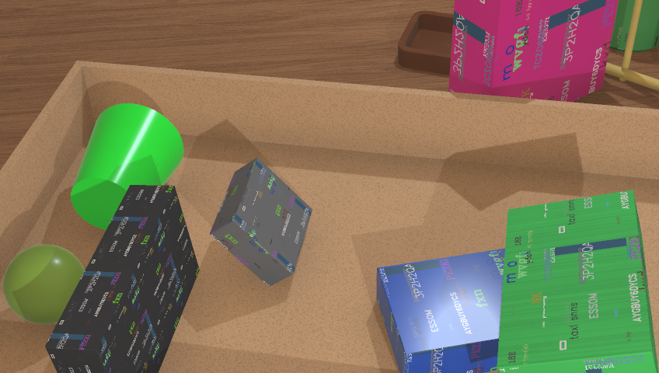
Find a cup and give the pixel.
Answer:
(123, 159)

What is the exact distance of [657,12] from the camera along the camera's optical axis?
1.039 meters

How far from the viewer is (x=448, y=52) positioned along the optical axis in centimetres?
107.8

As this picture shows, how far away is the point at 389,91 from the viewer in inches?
35.30

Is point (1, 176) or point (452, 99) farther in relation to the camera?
point (452, 99)

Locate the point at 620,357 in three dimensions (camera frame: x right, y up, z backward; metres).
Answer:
(0.178, -0.105, -0.595)

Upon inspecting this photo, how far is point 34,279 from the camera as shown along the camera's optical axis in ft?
2.429

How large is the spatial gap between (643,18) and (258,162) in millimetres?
479

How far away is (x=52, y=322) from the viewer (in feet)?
2.501

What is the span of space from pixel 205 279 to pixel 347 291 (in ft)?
0.395

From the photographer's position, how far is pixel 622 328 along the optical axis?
2.012 ft

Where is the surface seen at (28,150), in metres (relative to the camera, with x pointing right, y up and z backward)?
(-0.262, 0.031, -0.848)

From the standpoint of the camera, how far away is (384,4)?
116.9 centimetres

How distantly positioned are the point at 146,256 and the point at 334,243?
193 millimetres

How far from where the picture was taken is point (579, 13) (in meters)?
0.931

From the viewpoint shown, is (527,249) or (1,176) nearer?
(527,249)

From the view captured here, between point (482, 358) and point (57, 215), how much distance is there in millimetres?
407

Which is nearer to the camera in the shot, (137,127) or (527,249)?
(527,249)
